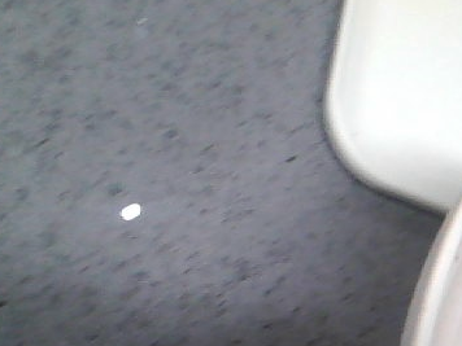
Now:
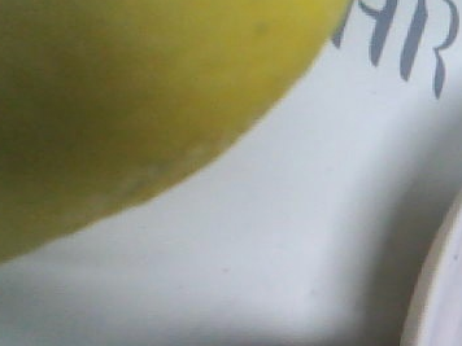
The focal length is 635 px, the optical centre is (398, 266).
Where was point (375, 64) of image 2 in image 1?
out of view
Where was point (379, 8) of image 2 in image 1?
out of view
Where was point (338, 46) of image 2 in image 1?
out of view
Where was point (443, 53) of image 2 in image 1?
out of view
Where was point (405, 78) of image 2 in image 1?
out of view
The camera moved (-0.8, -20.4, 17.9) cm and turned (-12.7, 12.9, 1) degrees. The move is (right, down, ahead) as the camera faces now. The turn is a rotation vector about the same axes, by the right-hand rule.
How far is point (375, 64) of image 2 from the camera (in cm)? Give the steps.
Same point in image 1: out of view, so can't triangulate
Depth ~ 15.8 cm
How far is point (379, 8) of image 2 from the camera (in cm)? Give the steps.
Same point in image 1: out of view, so can't triangulate
Depth ~ 16.2 cm
